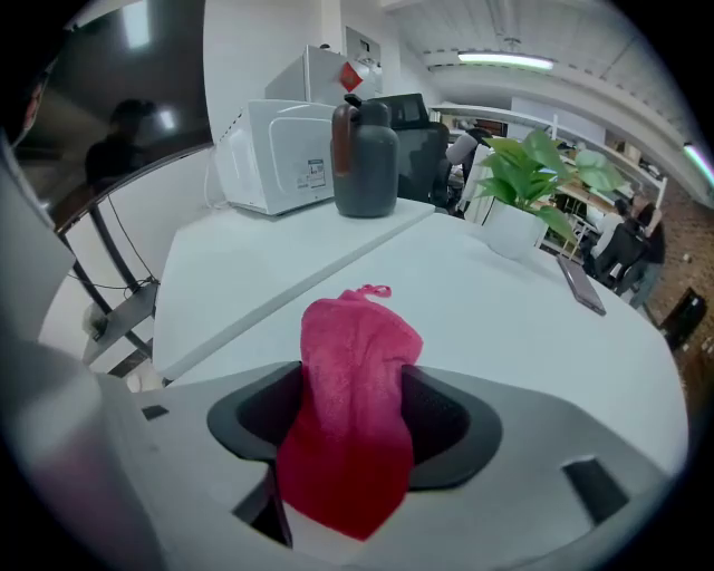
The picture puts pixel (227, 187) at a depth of 17.7 inches.
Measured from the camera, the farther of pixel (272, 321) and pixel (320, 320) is pixel (272, 321).
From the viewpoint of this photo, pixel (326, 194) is 16.7 inches away.
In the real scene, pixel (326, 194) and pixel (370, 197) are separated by 7.3 inches, point to point.
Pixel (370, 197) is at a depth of 11.6 inches.
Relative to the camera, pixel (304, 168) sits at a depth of 13.3 inches.
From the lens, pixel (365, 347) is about 3.7 inches away.
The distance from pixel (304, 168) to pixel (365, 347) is 16.1 inches.
